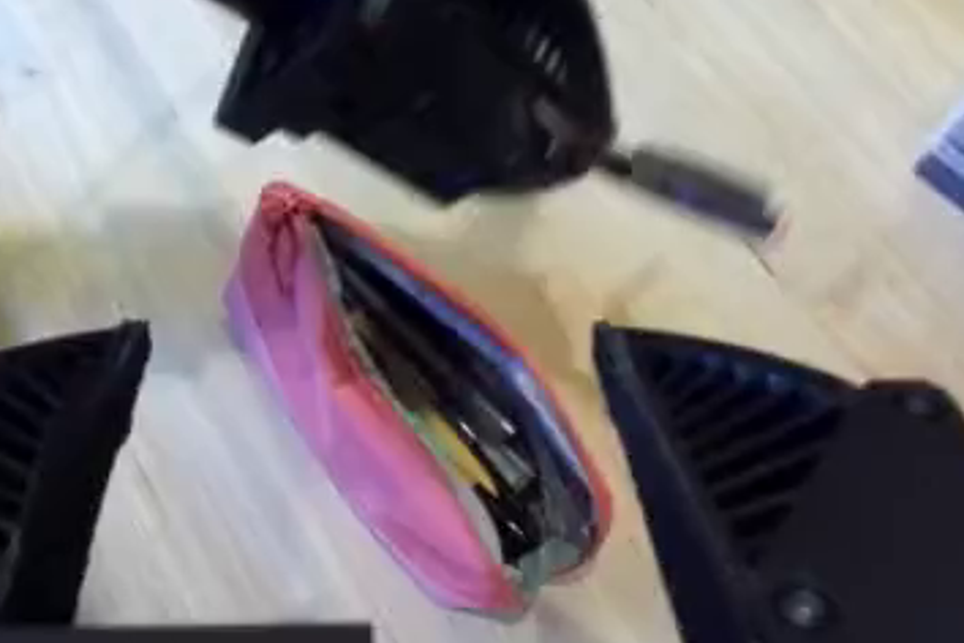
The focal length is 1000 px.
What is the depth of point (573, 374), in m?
0.52
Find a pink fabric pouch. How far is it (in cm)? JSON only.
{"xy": [486, 543], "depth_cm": 40.8}
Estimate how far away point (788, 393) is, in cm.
14.5
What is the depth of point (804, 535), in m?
0.12
